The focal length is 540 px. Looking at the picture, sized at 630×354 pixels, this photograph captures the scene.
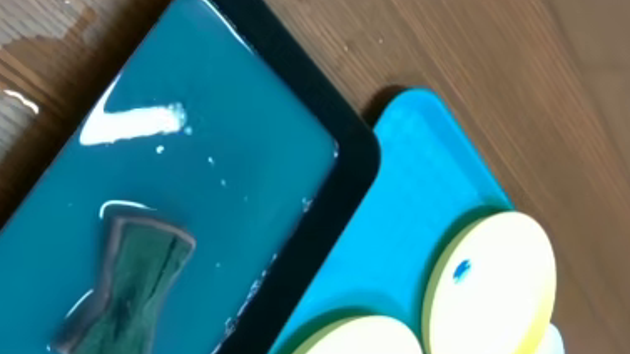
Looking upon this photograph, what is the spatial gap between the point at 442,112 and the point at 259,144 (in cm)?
17.9

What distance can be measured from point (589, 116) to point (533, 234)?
0.617ft

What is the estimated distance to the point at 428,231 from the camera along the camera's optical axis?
0.502m

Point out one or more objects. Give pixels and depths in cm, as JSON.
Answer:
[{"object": "sponge", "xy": [126, 296], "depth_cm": 29.4}]

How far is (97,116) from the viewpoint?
0.955 feet

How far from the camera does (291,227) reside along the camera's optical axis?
39.2 cm

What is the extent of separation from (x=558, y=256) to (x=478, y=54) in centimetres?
29.8

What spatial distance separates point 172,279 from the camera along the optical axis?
1.043ft

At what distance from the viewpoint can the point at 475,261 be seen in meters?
0.541

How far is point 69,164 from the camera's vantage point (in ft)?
0.935

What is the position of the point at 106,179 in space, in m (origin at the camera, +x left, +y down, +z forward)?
(0.119, 0.001, 0.300)

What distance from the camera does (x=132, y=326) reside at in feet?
0.969

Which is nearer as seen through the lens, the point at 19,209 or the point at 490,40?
the point at 19,209

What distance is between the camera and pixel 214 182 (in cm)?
34.6

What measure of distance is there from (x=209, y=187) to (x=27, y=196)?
0.111 m

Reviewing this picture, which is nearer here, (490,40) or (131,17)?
(131,17)

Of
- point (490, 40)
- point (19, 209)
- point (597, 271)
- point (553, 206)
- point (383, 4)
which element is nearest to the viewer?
point (19, 209)

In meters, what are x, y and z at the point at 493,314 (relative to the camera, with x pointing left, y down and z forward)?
(-0.183, 0.143, 0.573)
